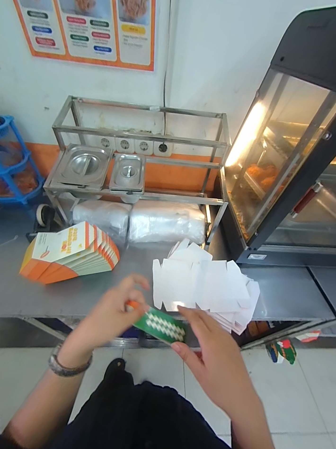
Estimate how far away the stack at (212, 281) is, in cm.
58.9
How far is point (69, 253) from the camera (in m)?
0.517
